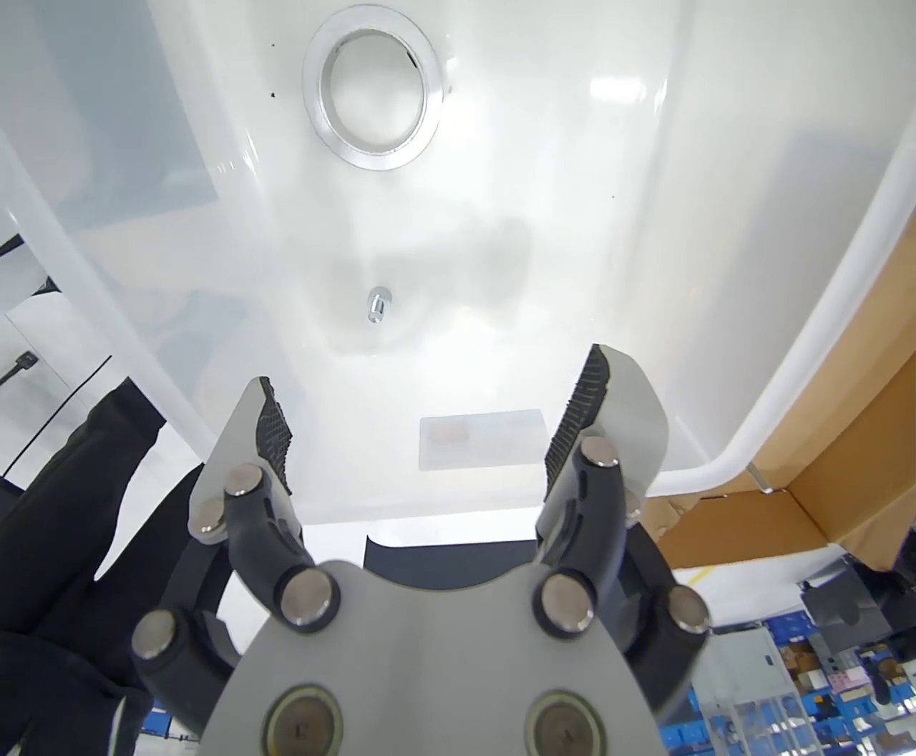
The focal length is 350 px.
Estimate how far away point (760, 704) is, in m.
3.471
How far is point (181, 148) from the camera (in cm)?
13.0
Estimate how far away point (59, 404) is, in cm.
127.2
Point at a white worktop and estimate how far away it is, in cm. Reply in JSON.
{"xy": [572, 215], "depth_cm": 16.0}
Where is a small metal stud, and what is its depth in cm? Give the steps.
Pixel: (378, 303)
Endpoints: (379, 286), (379, 322)
Apparent size = 322 − 286 = 36 px
Real size ≈ 1.9 cm
Distance = focal length × real size / apparent size = 350 × 1.9 / 36 = 18.5 cm
